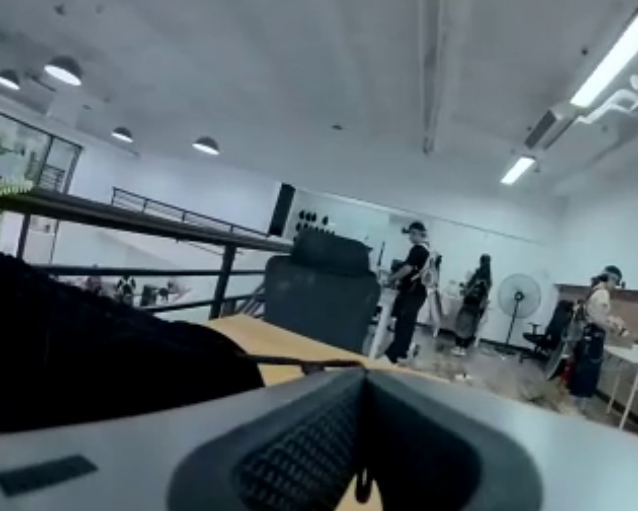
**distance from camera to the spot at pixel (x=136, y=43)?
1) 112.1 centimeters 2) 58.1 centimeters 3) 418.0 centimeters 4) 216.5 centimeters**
3) 418.0 centimeters

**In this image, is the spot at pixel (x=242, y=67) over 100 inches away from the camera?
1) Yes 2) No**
1) Yes

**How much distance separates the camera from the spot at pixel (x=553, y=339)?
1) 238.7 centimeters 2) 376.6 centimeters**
2) 376.6 centimeters

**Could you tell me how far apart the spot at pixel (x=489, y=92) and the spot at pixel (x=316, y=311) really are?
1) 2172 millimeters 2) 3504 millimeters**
2) 3504 millimeters

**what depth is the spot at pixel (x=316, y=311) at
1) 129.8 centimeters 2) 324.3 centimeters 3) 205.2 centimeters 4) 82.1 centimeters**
1) 129.8 centimeters

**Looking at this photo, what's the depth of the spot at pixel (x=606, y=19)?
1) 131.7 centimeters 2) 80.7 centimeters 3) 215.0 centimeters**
1) 131.7 centimeters

